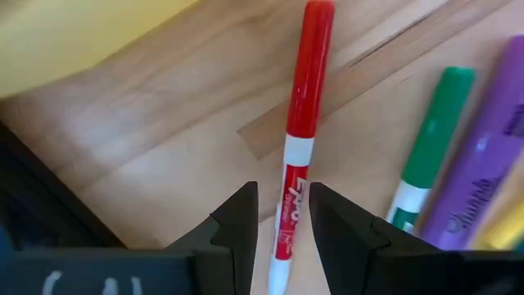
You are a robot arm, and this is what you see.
Query: tool tip to the red marker near (319, 13), in tool frame
A rough figure will do.
Result: 0.01 m to the right, 0.07 m up, 0.00 m back
Query: Across and up/down, how far is the green marker near (453, 88) from where the TCP is pointing? A rough figure will do.
Result: 0.06 m to the right, 0.04 m up
Query: Should the end effector go left or right so it's aligned with the purple marker near (490, 150)?
Result: Right
